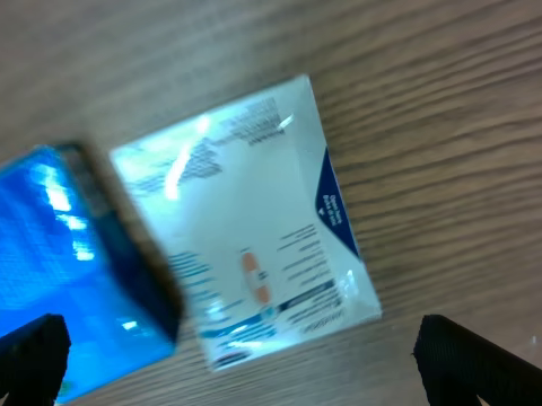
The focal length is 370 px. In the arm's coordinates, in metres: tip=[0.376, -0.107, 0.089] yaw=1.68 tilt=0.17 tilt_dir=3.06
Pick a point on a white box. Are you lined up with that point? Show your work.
White box: pixel (229, 178)
Spot straight below the gripper: (233, 250)
Error right in the image: about -0.001 m
Error up in the image: about 0.029 m
Image right, in the arm's axes = (cos(yaw), sin(yaw)) = (cos(1.68), sin(1.68)) = (-0.109, 0.994)
Image up, in the arm's axes = (-sin(yaw), cos(yaw)) = (-0.994, -0.109)
Move = error right * image right + error up * image up = -0.001 * (-0.109, 0.994) + 0.029 * (-0.994, -0.109) = (-0.029, -0.004) m
New position = tip + move = (0.376, -0.107) + (-0.029, -0.004) = (0.347, -0.111) m
Length of the move = sqrt((-0.029)^2 + (-0.004)^2) = 0.029 m
Lined up (within 0.02 m)? 0.029 >= 0.02, so no
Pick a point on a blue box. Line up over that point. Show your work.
Blue box: pixel (18, 246)
Spot straight below the gripper: (233, 250)
Error right in the image: about -0.093 m
Error up in the image: about -0.002 m
Image right, in the arm's axes = (cos(yaw), sin(yaw)) = (cos(1.68), sin(1.68)) = (-0.109, 0.994)
Image up, in the arm's axes = (-sin(yaw), cos(yaw)) = (-0.994, -0.109)
Move = error right * image right + error up * image up = -0.093 * (-0.109, 0.994) + (-0.002) * (-0.994, -0.109) = (0.012, -0.092) m
New position = tip + move = (0.376, -0.107) + (0.012, -0.092) = (0.388, -0.199) m
Length of the move = sqrt(0.012^2 + (-0.092)^2) = 0.093 m
Lined up already (within 0.02 m)? 0.093 >= 0.02, so no
